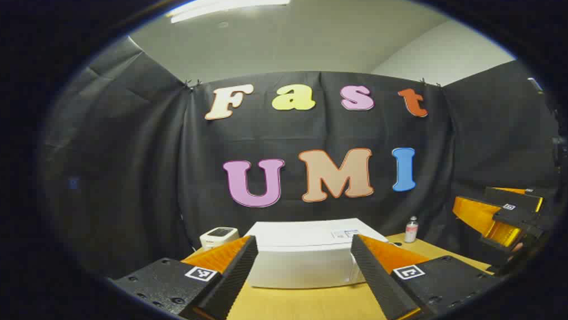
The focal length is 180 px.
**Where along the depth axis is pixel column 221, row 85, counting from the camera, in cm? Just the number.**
76.2

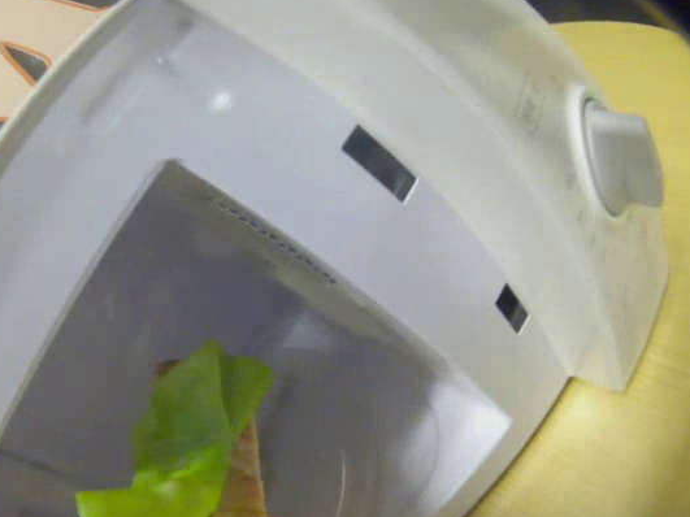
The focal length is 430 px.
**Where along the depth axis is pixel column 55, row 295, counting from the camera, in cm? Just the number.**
6.9

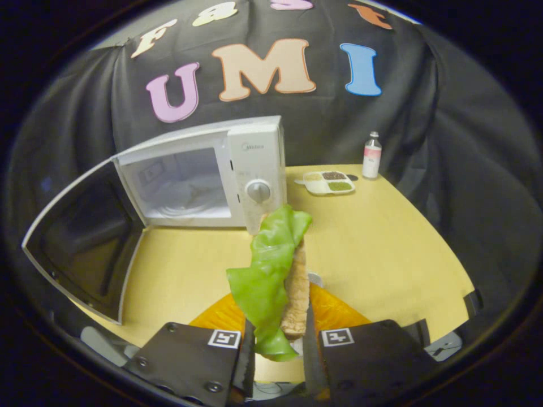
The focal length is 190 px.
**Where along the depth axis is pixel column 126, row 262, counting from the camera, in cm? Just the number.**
32.3

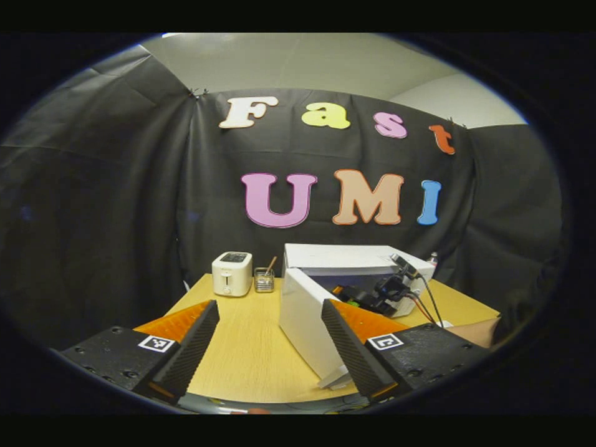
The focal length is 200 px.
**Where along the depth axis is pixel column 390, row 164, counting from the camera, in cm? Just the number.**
86.6

